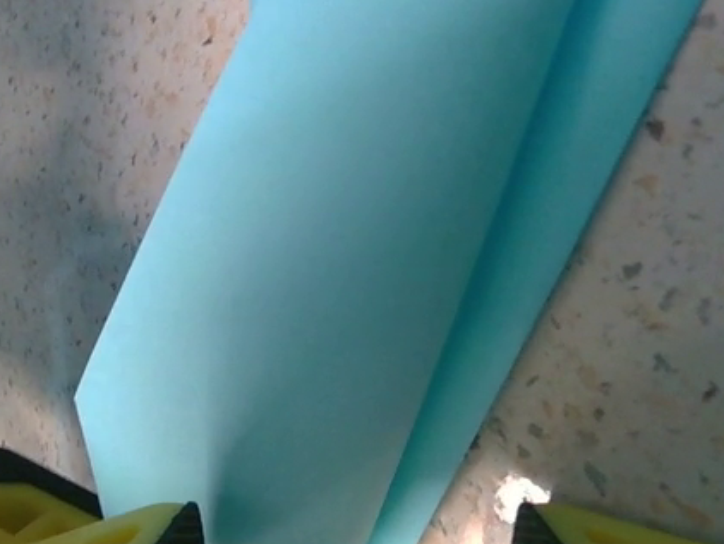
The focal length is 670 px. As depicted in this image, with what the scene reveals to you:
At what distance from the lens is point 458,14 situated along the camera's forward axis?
0.081 meters

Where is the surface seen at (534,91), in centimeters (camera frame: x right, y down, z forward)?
(2.1, -2.1, 8.1)

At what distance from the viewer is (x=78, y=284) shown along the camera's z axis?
0.185 m

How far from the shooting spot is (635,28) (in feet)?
0.250

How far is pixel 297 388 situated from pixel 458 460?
27 mm

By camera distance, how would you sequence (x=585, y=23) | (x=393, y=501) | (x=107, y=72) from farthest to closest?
(x=107, y=72), (x=393, y=501), (x=585, y=23)

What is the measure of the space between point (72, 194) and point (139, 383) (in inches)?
4.09

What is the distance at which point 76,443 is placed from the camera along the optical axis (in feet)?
0.655

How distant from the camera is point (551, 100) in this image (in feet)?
0.271

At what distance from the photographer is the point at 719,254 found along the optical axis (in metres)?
0.075

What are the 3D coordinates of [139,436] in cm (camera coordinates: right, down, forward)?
(-3.3, 2.4, 9.8)

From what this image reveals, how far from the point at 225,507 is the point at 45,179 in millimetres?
134

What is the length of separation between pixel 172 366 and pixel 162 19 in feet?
0.275

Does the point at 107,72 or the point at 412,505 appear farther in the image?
the point at 107,72

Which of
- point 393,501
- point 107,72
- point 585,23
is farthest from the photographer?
point 107,72

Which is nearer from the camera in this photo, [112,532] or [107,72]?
[112,532]

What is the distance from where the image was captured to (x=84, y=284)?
183 mm

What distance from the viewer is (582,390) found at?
88 mm

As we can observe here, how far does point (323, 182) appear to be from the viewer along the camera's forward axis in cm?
8.8

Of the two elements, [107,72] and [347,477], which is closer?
[347,477]

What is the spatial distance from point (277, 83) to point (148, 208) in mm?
78

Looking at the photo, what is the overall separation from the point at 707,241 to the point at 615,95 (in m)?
0.020

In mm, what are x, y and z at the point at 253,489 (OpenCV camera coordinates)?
(-16, 31, 95)
